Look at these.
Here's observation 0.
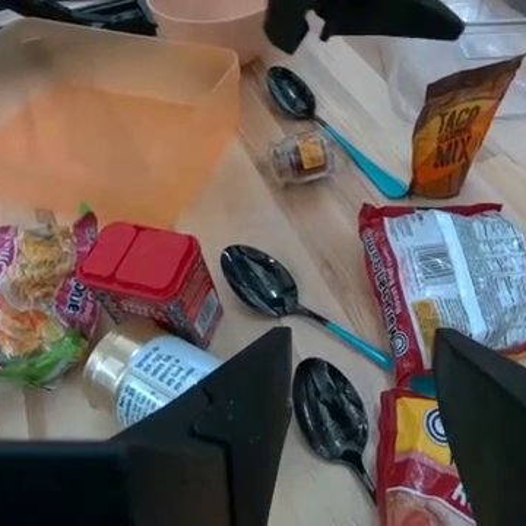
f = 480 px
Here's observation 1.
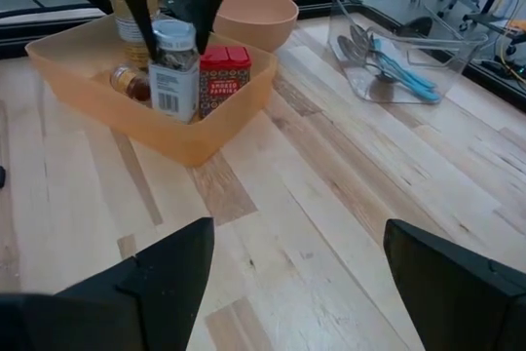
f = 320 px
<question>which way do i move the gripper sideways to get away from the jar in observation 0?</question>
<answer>Right.</answer>
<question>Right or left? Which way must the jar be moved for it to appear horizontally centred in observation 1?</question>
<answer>Right.</answer>
